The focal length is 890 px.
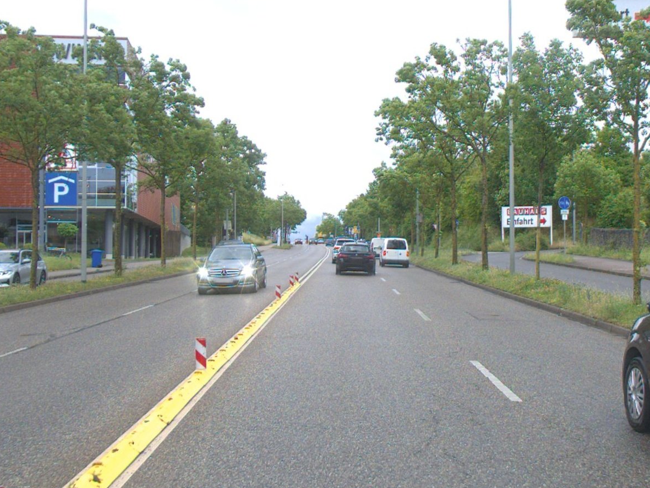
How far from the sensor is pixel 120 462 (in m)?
6.01

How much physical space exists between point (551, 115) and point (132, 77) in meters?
20.3

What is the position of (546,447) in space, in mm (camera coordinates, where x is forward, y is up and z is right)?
(6722, -1479, 1691)

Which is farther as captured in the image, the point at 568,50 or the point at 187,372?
the point at 568,50

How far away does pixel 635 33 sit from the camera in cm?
1748

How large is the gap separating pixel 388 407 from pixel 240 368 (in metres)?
2.88

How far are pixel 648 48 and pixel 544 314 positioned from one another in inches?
233

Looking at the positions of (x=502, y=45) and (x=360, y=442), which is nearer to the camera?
(x=360, y=442)

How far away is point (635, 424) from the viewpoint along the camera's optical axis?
7637 mm

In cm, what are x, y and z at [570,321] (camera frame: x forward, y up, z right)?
(1814, -153, 507)

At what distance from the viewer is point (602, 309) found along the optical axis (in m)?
18.2

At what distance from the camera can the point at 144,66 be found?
3845 cm

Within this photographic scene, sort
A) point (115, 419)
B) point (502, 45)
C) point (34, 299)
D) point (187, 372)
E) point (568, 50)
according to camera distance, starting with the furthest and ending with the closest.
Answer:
point (502, 45)
point (568, 50)
point (34, 299)
point (187, 372)
point (115, 419)

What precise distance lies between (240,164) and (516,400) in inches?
1929

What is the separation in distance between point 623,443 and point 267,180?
6084 cm

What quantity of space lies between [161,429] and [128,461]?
0.99m

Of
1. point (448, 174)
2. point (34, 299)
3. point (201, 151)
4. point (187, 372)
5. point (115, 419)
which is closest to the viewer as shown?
point (115, 419)

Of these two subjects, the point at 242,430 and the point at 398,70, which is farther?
the point at 398,70

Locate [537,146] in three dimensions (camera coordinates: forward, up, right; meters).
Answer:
(26.19, 2.76, 6.33)

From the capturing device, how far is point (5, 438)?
281 inches

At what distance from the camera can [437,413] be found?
8012mm

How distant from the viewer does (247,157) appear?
66627 mm

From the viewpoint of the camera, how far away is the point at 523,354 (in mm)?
12697
